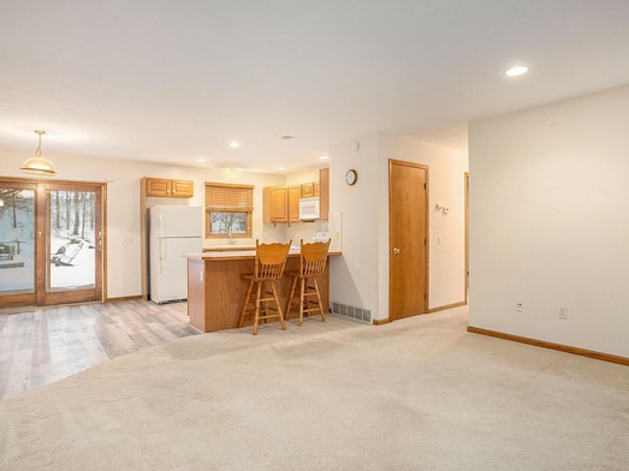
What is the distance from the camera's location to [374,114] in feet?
13.9

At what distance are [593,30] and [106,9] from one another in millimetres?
2921

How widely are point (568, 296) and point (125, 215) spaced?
6.53 meters

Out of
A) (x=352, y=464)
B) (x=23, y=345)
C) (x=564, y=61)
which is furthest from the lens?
(x=23, y=345)

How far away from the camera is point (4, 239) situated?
19.8ft

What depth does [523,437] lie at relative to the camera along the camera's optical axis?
87.5 inches

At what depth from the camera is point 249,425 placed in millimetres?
2384

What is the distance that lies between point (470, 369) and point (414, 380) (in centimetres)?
58

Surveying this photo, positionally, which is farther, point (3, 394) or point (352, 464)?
point (3, 394)

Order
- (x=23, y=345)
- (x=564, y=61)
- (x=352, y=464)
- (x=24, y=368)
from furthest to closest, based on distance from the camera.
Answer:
(x=23, y=345) → (x=24, y=368) → (x=564, y=61) → (x=352, y=464)

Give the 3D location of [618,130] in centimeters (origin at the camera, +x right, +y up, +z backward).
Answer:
(266, 92, -342)

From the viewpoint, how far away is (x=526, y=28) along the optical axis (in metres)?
2.42

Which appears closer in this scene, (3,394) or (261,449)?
(261,449)

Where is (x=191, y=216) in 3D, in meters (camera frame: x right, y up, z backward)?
(-2.07, 0.32, -6.74)

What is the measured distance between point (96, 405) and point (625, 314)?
4.24m

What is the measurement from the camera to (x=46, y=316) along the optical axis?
557cm

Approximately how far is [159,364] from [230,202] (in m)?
4.80

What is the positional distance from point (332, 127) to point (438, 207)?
2.01m

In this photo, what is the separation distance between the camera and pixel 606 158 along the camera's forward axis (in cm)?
350

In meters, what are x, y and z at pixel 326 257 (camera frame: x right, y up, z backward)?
(0.16, -0.29, -5.16)

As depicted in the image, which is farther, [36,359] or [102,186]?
[102,186]

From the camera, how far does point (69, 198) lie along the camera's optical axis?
21.3 ft

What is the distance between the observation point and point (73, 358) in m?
3.73
